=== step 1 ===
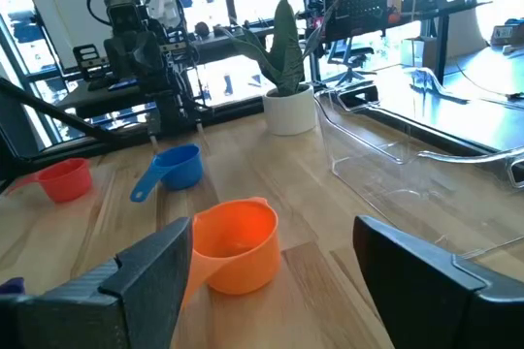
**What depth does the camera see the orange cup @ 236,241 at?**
0.330 meters

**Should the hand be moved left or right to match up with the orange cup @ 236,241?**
left

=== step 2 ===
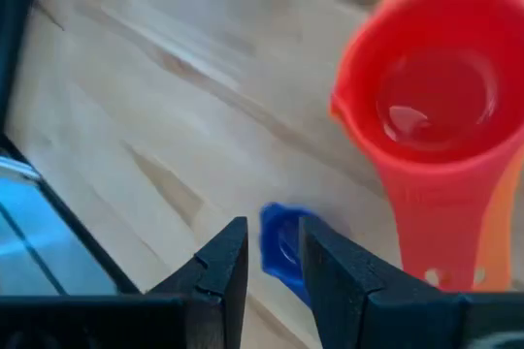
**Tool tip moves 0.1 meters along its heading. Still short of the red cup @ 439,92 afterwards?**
no

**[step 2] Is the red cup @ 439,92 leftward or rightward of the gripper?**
right

